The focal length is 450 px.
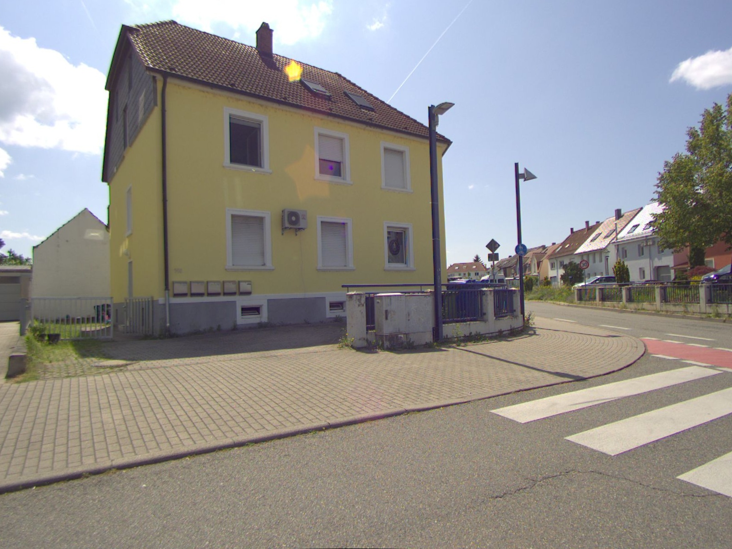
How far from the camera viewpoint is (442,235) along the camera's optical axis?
19335 mm

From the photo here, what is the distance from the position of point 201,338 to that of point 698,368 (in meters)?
9.97

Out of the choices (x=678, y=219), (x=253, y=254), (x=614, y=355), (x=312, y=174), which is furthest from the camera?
(x=678, y=219)

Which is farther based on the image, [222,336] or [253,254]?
[253,254]

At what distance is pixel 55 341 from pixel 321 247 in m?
8.35

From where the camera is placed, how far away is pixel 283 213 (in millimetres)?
14368

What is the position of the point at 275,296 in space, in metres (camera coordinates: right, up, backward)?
(-2.96, -0.69, -14.51)

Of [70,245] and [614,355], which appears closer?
[614,355]

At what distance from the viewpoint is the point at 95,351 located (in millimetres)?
8616

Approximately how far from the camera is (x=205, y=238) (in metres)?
13.3

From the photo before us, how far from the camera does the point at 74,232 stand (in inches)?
974

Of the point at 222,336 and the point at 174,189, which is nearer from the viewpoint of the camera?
the point at 222,336

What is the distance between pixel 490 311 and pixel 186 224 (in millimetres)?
8943

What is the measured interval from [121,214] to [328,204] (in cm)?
803

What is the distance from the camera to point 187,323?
1280 cm

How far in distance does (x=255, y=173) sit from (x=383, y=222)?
5347 millimetres

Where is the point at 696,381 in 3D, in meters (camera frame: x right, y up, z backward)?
(4.76, -1.49, -6.61)

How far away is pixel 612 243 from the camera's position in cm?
6438

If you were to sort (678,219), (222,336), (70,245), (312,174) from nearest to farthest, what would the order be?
(222,336)
(312,174)
(678,219)
(70,245)

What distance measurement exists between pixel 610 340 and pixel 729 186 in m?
13.5

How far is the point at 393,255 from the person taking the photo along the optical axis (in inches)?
713

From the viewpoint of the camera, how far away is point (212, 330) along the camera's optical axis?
1242 cm

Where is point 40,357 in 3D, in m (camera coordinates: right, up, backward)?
(-5.75, -1.39, -7.80)
